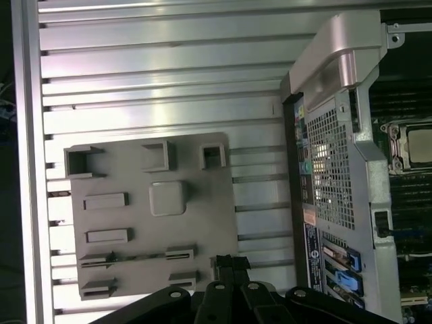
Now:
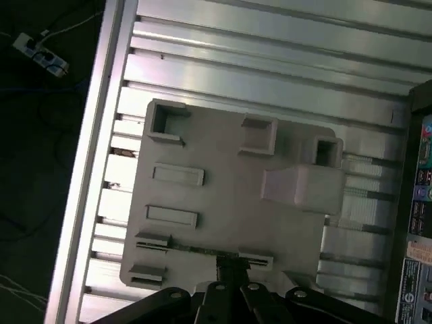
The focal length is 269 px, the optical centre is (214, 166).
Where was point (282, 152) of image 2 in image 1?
[186, 161]
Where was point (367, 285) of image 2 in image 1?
[283, 252]
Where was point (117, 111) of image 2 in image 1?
[46, 162]
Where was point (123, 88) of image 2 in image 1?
[46, 142]
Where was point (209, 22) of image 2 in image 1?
[104, 70]
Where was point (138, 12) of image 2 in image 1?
[43, 76]
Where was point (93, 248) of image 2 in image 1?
[54, 277]
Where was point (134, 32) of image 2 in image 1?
[44, 93]
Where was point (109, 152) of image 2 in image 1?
[47, 197]
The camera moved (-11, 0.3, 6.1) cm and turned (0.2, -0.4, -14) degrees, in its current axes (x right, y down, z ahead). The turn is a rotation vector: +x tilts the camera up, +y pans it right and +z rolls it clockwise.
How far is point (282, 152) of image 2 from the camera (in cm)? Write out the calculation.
In image 1: (186, 161)
Lens distortion: small
Corrected for the turn = (186, 161) rotated by (-0.2, 0.4, 14) degrees = (190, 156)
Disparity in x = 190 - 282 = -92 px
Pixels from centre = 190 - 214 = -24 px
Depth = (focal length × move right - pixels from centre × move ahead) / disparity = (269 × (-11) - (-24) × 6.1) / (-92) = (-2959 - (-146.4)) / (-92) = -2812.6 / (-92) = 30.6 cm
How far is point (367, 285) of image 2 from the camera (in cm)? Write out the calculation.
In image 1: (283, 252)
Lens distortion: small
Corrected for the turn = (283, 252) rotated by (-0.2, 0.4, 14) degrees = (262, 268)
Disparity in x = 262 - 367 = -105 px
Pixels from centre = 262 - 214 = 48 px
Depth = (focal length × move right - pixels from centre × move ahead) / disparity = (269 × (-11) - 48 × 6.1) / (-105) = (-2959 - 292.8) / (-105) = -3251.8 / (-105) = 31.0 cm
